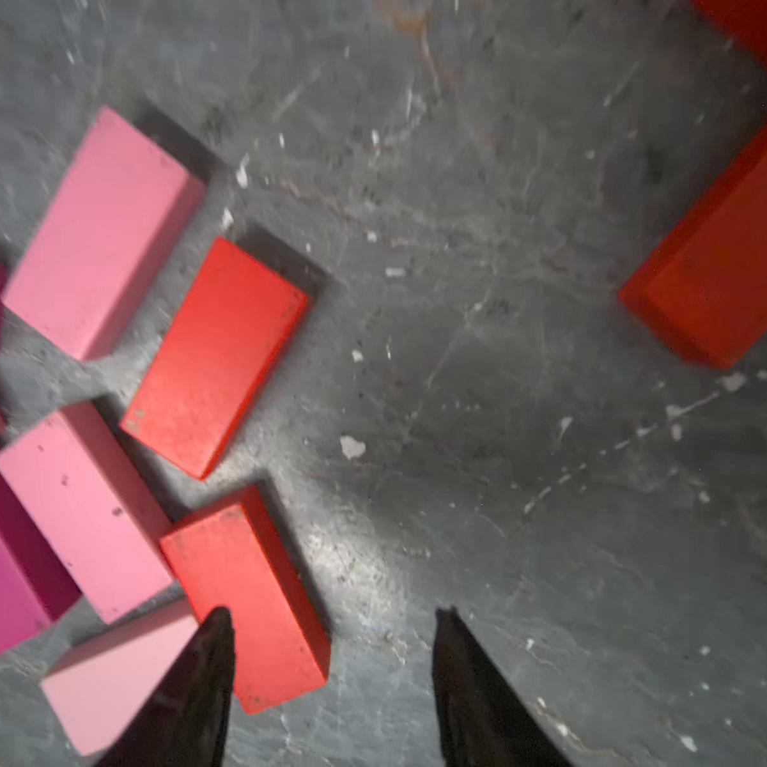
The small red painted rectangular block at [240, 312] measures 30 mm across.
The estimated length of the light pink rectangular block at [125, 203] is 59 mm.
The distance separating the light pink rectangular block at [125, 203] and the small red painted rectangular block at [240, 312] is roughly 42 mm.
